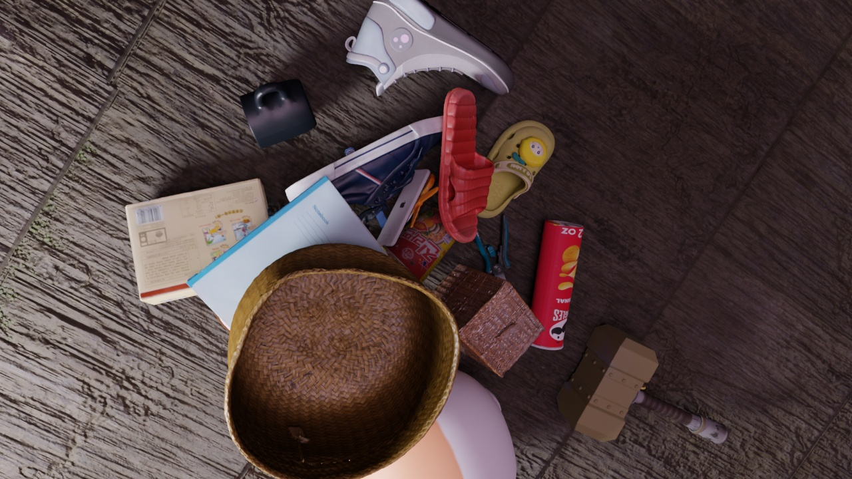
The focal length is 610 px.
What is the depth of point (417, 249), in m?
0.969
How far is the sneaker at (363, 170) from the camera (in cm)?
97.1
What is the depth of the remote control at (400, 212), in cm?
99.7
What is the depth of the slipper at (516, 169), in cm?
102.2
